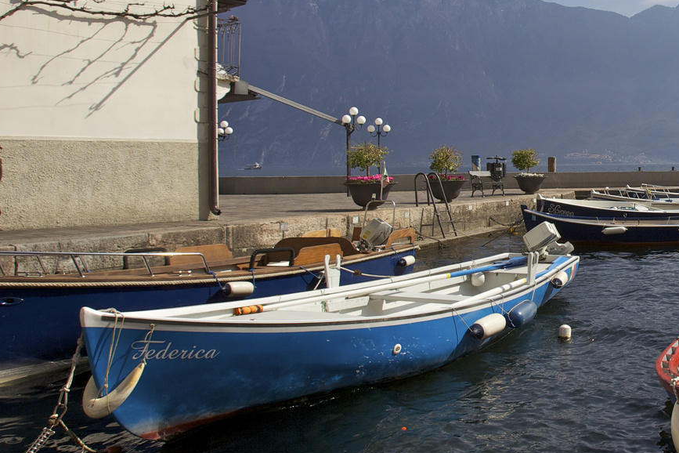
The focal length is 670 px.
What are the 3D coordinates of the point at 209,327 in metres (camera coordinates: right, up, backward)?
(-1.09, -0.86, -6.21)

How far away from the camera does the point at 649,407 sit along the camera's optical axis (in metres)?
6.74

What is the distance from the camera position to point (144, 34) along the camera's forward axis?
14.1 m

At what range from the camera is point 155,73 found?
14256 millimetres

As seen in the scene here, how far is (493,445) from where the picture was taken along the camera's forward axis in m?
6.21

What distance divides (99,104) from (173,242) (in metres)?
3.26

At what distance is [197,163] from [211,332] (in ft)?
30.0

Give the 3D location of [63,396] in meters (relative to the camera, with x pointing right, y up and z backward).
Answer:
(-2.10, -1.30, -5.82)

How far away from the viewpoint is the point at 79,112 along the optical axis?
13.3m

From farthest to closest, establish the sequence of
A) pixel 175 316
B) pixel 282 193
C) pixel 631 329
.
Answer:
pixel 282 193, pixel 631 329, pixel 175 316

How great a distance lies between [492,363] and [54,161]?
348 inches

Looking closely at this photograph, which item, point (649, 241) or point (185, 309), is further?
point (649, 241)

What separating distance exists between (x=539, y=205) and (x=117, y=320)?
52.0ft

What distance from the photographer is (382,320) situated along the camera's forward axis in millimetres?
7255

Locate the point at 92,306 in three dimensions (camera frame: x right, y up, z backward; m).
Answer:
(-2.68, -0.85, -8.12)

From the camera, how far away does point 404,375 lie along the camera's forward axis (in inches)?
309

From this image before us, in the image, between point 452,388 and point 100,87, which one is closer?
point 452,388

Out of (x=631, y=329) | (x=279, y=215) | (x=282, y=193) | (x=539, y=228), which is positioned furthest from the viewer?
(x=282, y=193)

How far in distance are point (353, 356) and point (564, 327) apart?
4.02 m

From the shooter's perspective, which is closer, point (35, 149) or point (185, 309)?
point (185, 309)

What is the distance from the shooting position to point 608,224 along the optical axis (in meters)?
18.3

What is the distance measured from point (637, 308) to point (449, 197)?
1076cm

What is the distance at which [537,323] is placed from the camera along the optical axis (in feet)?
34.8
